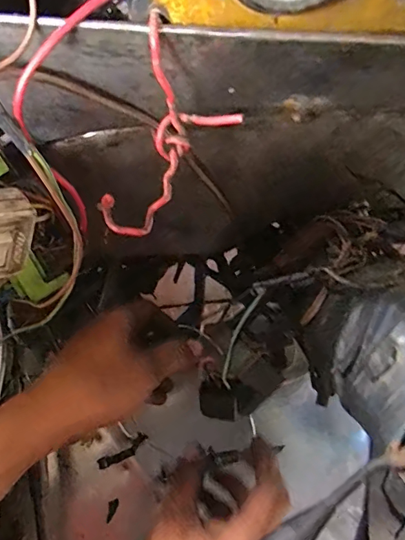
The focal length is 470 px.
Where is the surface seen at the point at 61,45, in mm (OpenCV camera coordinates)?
(-67, -104, 220)

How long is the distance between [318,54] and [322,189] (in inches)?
7.24

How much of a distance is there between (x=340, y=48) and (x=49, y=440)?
0.26 m

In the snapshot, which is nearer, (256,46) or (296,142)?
(256,46)

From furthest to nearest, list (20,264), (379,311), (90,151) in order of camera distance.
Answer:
(90,151) > (379,311) > (20,264)

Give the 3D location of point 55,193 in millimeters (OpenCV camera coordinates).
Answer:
(-68, -34, 210)

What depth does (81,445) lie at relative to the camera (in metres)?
0.74

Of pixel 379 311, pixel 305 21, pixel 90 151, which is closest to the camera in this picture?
pixel 305 21

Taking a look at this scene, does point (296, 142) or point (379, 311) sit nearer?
point (379, 311)

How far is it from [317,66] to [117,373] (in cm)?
20.8

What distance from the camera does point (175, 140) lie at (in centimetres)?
26.4

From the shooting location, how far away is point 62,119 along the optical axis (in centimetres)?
28.4

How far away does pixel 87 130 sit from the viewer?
0.30m

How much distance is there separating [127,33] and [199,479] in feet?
1.01

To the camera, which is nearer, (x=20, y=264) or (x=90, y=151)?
(x=20, y=264)

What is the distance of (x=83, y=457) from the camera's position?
2.420ft

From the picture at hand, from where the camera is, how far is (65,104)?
268mm

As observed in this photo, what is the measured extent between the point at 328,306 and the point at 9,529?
1.932 ft

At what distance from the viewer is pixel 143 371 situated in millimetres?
313

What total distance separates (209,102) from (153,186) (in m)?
0.13

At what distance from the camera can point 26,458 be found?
268 mm

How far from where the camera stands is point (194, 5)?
0.710 ft

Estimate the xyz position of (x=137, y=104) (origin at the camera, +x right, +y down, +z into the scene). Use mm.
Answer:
(-39, -93, 274)
